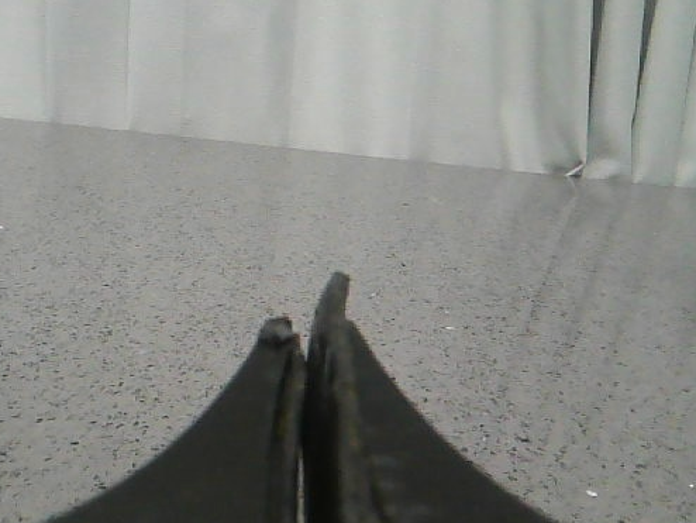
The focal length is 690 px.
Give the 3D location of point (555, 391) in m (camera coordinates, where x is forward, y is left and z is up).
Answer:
(0.347, -0.100, -0.062)

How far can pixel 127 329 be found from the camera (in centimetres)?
35.2

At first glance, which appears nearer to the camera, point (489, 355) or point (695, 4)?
point (489, 355)

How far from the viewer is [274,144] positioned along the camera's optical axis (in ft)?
2.585

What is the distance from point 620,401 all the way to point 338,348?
10.97 inches

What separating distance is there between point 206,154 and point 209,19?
150mm

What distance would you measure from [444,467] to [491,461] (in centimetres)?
22.4

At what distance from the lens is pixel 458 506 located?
6.9 cm

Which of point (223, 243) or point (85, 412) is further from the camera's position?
point (223, 243)

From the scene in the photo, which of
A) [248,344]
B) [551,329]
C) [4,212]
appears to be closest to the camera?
[248,344]

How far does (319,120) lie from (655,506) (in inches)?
22.95

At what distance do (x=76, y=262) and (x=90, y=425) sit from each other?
0.171 metres

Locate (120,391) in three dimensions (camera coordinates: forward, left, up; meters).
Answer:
(0.300, 0.098, -0.056)

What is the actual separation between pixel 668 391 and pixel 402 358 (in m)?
0.133

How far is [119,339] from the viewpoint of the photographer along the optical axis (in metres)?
0.342

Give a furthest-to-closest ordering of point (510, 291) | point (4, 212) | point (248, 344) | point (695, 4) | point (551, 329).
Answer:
point (695, 4), point (4, 212), point (510, 291), point (551, 329), point (248, 344)

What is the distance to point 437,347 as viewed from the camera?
1.224 ft

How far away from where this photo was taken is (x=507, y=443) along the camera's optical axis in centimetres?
30.1

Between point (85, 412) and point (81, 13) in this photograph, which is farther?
point (81, 13)

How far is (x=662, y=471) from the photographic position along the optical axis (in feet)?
0.973

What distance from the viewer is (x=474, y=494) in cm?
7.2

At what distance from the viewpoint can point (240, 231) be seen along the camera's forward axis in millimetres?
509

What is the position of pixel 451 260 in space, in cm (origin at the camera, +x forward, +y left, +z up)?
(50.3, -7.4, 0.1)
